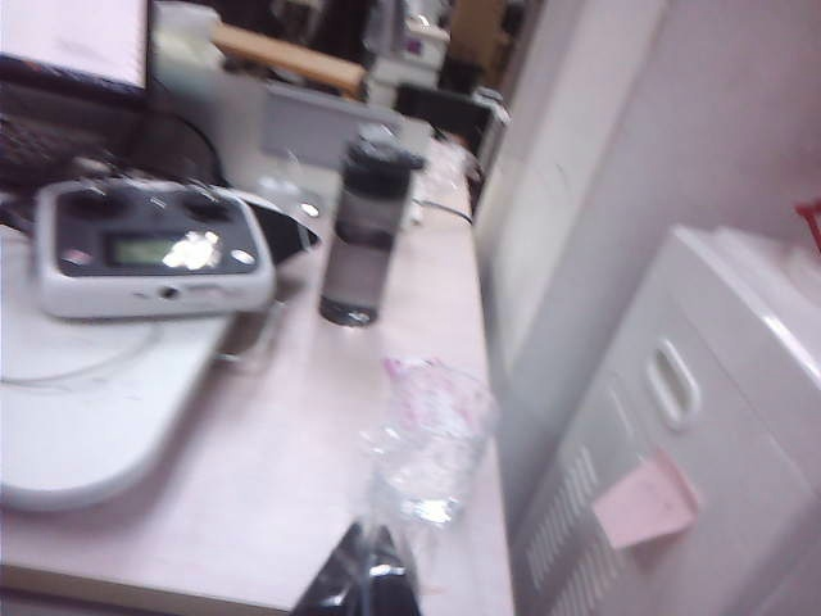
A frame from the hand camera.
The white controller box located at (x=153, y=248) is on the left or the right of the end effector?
left

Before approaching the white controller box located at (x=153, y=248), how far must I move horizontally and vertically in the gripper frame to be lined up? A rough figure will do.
left by 8 in, down by 4 in

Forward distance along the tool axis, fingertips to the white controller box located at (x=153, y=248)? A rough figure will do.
14 in

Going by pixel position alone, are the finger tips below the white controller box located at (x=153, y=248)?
yes

